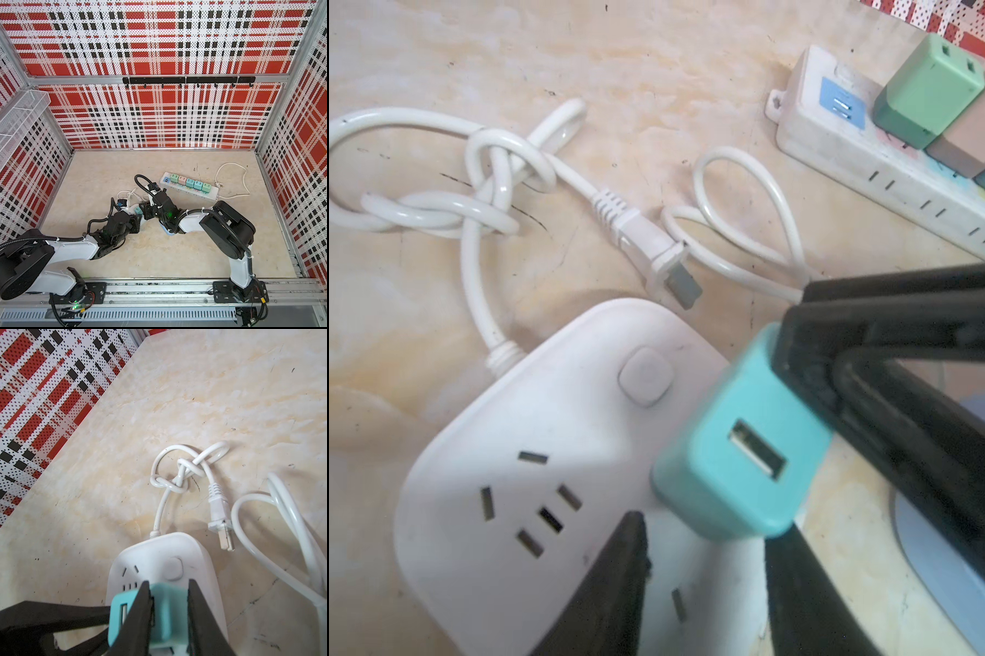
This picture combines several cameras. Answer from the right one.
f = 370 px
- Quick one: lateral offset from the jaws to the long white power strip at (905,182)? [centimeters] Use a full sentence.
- Compared with the fingertips, the long white power strip at (905,182) sits off to the side by 13.1 cm to the right.
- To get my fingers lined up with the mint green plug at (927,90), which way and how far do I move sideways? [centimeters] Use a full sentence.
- The lateral offset of the mint green plug at (927,90) from the gripper fingertips is 13.1 cm to the right.
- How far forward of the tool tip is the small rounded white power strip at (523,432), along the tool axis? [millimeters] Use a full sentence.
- Only counting the approach direction, the small rounded white power strip at (523,432) is forward of the fingertip plane by 18 mm.
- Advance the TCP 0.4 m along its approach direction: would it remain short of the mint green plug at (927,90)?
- No
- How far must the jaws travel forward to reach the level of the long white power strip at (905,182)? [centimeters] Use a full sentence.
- The remaining forward travel before the fingers are even with the long white power strip at (905,182) is 19.1 cm.
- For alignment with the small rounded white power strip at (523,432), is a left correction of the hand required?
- Yes
